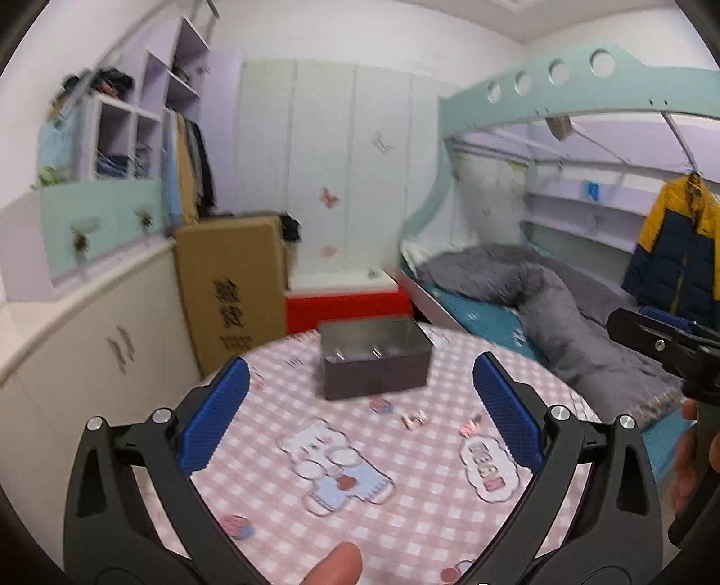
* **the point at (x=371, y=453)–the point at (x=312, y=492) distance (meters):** 0.08
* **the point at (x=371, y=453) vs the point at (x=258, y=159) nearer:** point at (x=371, y=453)
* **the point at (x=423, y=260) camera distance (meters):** 1.73
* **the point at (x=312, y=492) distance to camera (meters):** 0.20
